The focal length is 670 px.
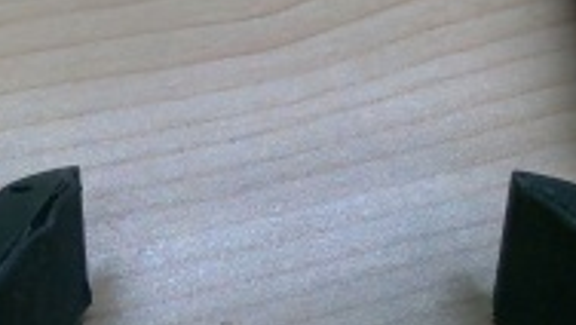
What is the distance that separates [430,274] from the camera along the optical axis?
0.112 metres

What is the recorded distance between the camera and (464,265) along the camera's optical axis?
0.372 ft

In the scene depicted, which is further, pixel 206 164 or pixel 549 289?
pixel 206 164

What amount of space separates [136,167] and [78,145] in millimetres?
12

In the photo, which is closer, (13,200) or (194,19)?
(13,200)

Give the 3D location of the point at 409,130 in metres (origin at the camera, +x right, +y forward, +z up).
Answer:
(0.022, 0.126, 0.006)

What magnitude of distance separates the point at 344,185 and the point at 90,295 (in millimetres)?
48

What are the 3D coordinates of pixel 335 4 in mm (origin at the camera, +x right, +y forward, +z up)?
(10, 141, 33)

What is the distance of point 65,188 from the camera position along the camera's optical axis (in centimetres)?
8.4

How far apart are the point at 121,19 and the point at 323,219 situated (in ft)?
0.193

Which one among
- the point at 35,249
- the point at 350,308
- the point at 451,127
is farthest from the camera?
the point at 451,127

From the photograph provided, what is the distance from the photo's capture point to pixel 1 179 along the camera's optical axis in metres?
0.113

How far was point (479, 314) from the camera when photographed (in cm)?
10.9

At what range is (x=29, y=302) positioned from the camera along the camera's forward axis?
2.78 inches

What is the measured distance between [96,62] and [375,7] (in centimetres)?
5.9

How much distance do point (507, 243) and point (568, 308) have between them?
0.014 metres

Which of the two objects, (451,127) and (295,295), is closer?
(295,295)

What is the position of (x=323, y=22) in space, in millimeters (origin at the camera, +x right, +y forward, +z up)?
(7, 138, 29)

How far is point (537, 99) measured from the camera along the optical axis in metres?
0.133

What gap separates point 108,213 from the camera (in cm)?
11.2

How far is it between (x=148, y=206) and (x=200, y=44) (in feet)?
0.123

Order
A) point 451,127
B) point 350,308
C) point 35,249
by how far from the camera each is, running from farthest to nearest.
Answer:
point 451,127, point 350,308, point 35,249

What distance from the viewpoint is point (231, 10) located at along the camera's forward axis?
0.451 feet
